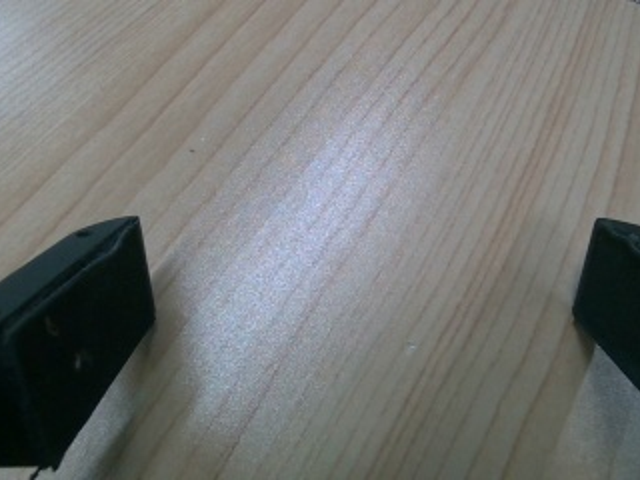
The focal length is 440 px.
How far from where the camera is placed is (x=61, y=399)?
0.063 metres

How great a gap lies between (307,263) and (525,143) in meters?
0.066

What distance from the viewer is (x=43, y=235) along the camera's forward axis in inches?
4.13

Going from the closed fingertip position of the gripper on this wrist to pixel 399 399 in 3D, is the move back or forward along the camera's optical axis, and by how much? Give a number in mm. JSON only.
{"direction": "back", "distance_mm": 22}

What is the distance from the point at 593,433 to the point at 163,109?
0.419 feet

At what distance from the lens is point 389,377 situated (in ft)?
0.300

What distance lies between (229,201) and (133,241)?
3.2 cm

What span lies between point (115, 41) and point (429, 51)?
0.092 metres

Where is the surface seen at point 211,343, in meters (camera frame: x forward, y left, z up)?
(0.095, 0.023, -0.022)

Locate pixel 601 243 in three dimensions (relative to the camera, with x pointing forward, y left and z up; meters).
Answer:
(0.078, -0.052, -0.001)

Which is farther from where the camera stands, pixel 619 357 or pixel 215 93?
pixel 215 93

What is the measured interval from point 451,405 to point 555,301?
3.4 cm

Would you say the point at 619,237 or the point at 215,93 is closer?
the point at 619,237

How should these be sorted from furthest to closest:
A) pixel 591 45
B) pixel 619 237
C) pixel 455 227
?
1. pixel 591 45
2. pixel 455 227
3. pixel 619 237

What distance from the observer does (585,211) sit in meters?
0.105

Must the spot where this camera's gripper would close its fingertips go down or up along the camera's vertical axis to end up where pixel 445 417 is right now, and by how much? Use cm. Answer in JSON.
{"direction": "down", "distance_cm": 3.4}

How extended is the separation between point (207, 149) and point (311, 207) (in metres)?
0.032

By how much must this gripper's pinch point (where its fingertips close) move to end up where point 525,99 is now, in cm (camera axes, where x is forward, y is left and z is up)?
(0.7, -4.3, 4.1)

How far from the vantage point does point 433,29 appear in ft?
0.422

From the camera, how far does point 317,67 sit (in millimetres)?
124

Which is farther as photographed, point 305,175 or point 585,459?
point 305,175

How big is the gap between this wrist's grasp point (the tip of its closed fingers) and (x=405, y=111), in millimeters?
39

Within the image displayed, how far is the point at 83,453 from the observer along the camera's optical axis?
8.7 centimetres

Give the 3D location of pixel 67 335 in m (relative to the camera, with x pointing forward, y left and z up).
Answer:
(0.064, 0.036, -0.014)

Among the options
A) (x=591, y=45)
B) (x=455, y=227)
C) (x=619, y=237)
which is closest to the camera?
(x=619, y=237)

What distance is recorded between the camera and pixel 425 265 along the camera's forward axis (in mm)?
101

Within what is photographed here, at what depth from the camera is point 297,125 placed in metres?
0.116
